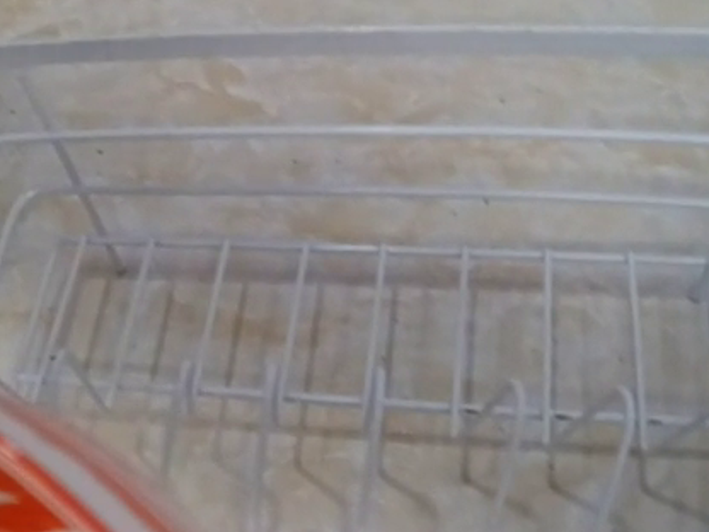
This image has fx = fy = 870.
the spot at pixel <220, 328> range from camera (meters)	0.336
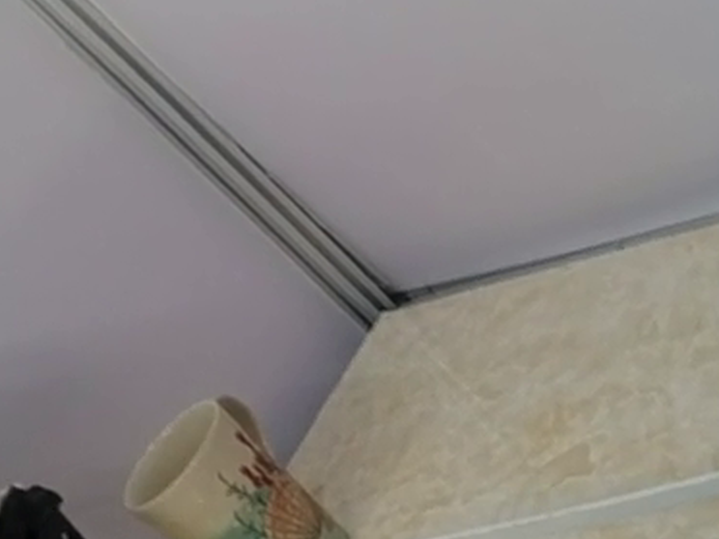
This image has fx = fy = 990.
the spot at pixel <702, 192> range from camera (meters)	0.675
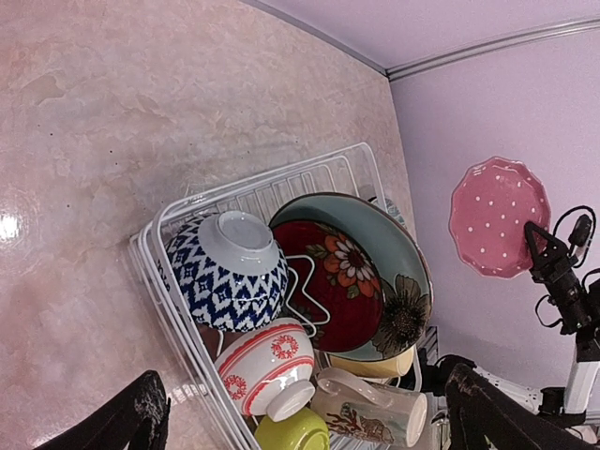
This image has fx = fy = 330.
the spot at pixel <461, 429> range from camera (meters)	0.079
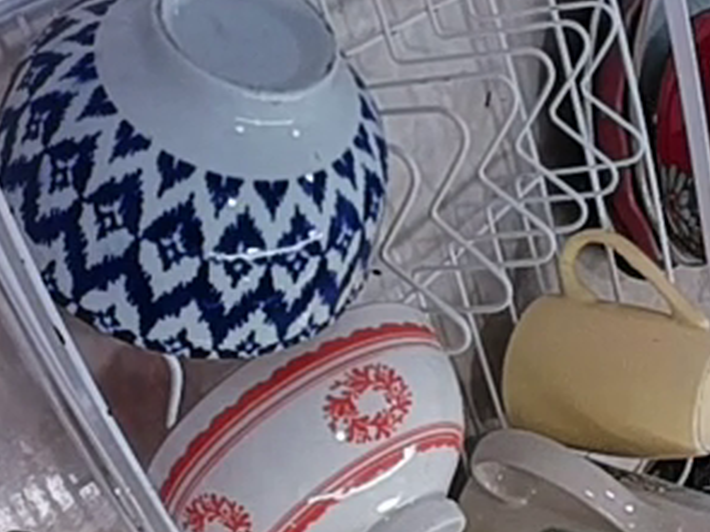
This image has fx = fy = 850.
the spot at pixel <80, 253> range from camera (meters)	0.187
